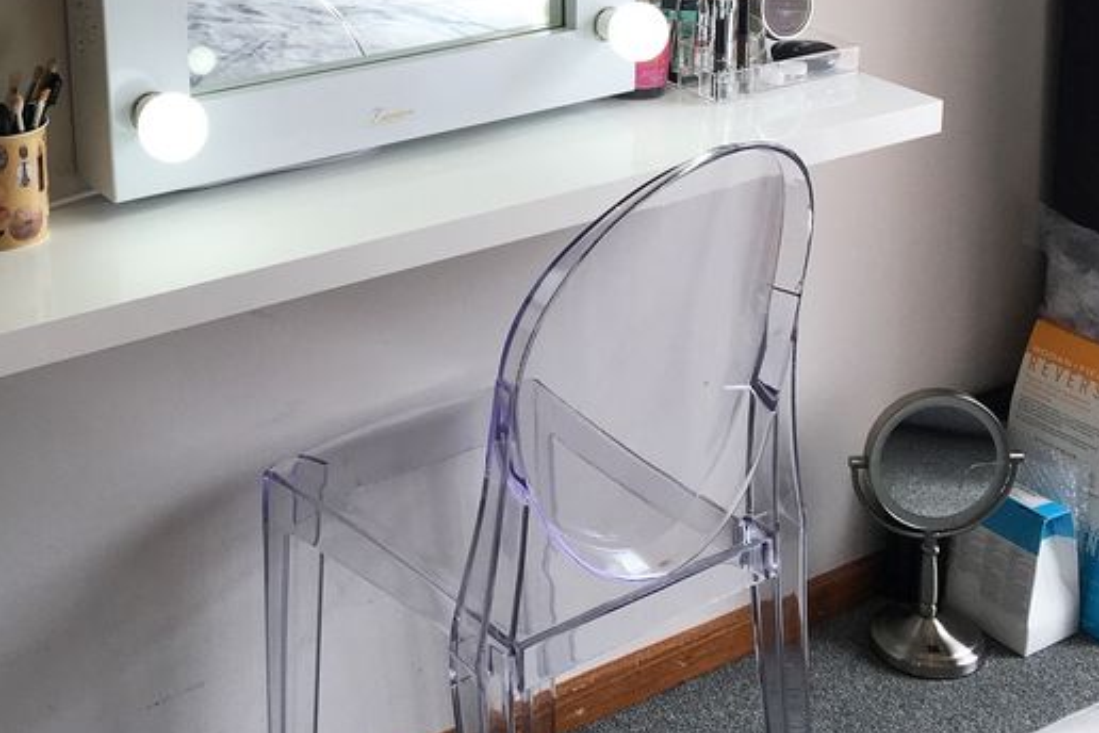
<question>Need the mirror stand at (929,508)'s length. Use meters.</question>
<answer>0.333 meters.</answer>
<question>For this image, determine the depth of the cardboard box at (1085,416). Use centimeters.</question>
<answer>309.9 centimeters.</answer>
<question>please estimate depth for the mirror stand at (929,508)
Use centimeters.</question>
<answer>305.6 centimeters.</answer>
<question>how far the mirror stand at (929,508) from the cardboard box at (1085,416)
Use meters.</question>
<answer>0.219 meters.</answer>
